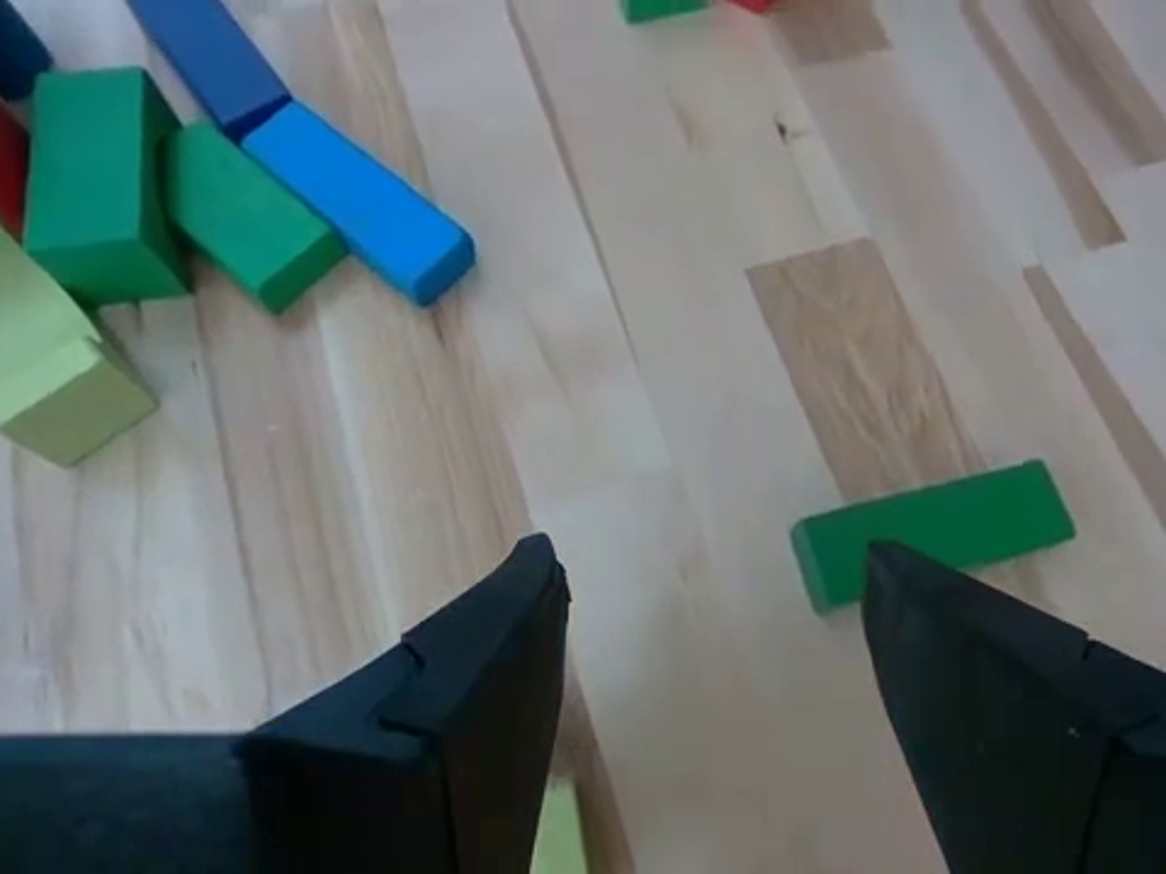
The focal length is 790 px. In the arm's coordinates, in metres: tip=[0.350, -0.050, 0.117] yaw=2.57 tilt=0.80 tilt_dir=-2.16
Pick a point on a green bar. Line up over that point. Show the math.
Green bar: at (977, 520)
Going straight down, the gripper lands at: (676, 694)
Offset right in the picture: about 0.083 m
Offset up in the picture: about 0.044 m
Picture right, in the arm's axes = (cos(yaw), sin(yaw)) = (cos(2.57), sin(2.57)) = (-0.841, 0.541)
Picture up, in the arm's axes = (-sin(yaw), cos(yaw)) = (-0.541, -0.841)
Move = offset right * picture right + offset up * picture up = 0.083 * (-0.841, 0.541) + 0.044 * (-0.541, -0.841) = (-0.094, 0.008) m
Target = tip + move = (0.350, -0.050) + (-0.094, 0.008) = (0.256, -0.042) m
Length of the move = sqrt((-0.094)^2 + 0.008^2) = 0.094 m
Already lined up (within 0.02 m)? 0.094 >= 0.02, so no
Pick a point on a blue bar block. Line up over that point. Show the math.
Blue bar block: at (404, 239)
Going straight down, the gripper lands at: (676, 694)
Offset right in the picture: about -0.079 m
Offset up in the picture: about 0.125 m
Picture right, in the arm's axes = (cos(yaw), sin(yaw)) = (cos(2.57), sin(2.57)) = (-0.841, 0.541)
Picture up, in the arm's axes = (-sin(yaw), cos(yaw)) = (-0.541, -0.841)
Move = offset right * picture right + offset up * picture up = -0.079 * (-0.841, 0.541) + 0.125 * (-0.541, -0.841) = (-0.001, -0.148) m
Target = tip + move = (0.350, -0.050) + (-0.001, -0.148) = (0.349, -0.198) m
Length of the move = sqrt((-0.001)^2 + (-0.148)^2) = 0.148 m
Already lined up (within 0.02 m)? 0.148 >= 0.02, so no
